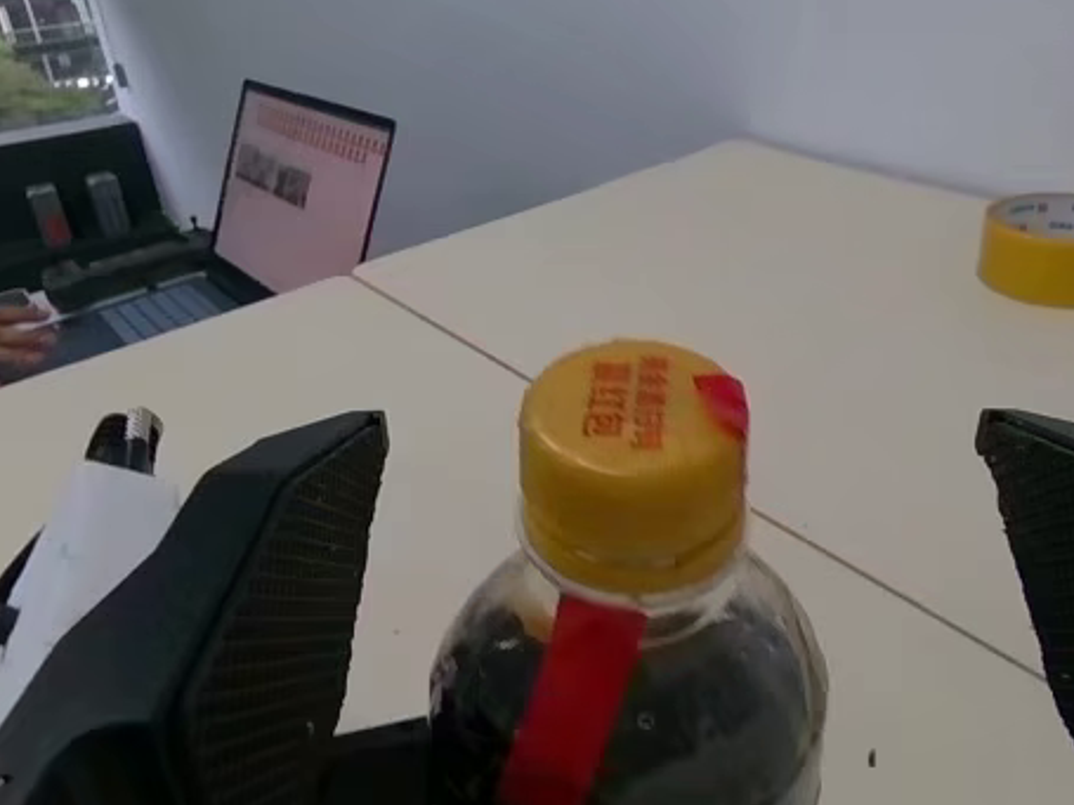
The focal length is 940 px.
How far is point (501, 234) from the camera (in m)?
0.703
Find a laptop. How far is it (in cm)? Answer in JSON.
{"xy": [308, 161], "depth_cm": 92.5}
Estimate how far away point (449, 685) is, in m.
0.137
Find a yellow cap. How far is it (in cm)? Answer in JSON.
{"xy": [633, 463], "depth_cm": 10.0}
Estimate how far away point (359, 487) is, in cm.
9.6
